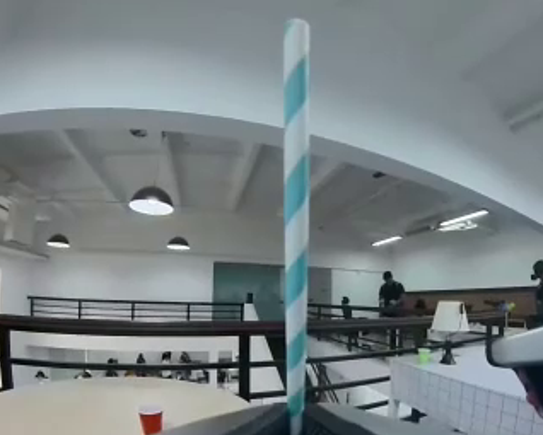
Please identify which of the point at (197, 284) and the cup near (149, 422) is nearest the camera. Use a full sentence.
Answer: Of the point at (197, 284) and the cup near (149, 422), the lower depth value goes to the cup near (149, 422).
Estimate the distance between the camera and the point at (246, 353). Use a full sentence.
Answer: The camera's distance to the point at (246, 353) comes out to 1.25 m.
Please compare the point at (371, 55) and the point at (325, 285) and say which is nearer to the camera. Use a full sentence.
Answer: Comparing the point at (371, 55) and the point at (325, 285), the smaller distance from the camera belongs to the point at (371, 55).
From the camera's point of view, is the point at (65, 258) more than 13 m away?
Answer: no
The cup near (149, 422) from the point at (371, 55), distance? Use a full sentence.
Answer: The cup near (149, 422) and the point at (371, 55) sit about 2.85 m from each other.
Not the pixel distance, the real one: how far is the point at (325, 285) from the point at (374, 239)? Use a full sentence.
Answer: The Euclidean distance from the point at (325, 285) to the point at (374, 239) measures 2.19 m.
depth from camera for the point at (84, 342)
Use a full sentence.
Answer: The point at (84, 342) sits 5.63 m from the camera.
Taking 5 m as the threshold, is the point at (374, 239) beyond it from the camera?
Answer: yes
